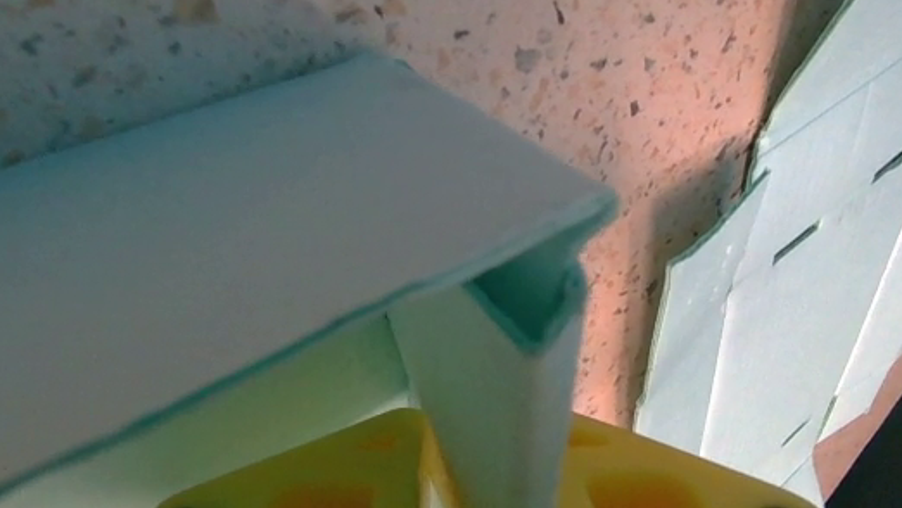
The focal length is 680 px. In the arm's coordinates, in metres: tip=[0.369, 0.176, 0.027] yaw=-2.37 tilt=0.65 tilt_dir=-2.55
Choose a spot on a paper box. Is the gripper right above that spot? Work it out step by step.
Paper box: pixel (258, 266)
Spot straight below the gripper: (416, 372)
Offset right in the image ~ -0.027 m
Offset up in the image ~ 0.051 m
Image right, in the arm's axes = (cos(yaw), sin(yaw)) = (cos(-2.37), sin(-2.37)) = (-0.717, -0.697)
Image up, in the arm's axes = (-sin(yaw), cos(yaw)) = (0.697, -0.717)
Move = offset right * image right + offset up * image up = -0.027 * (-0.717, -0.697) + 0.051 * (0.697, -0.717) = (0.055, -0.018) m
Goal = tip + move = (0.369, 0.176) + (0.055, -0.018) = (0.424, 0.158) m
Distance to move = sqrt(0.055**2 + (-0.018)**2) = 0.058 m
Lined up (within 0.02 m)? 0.058 >= 0.02, so no
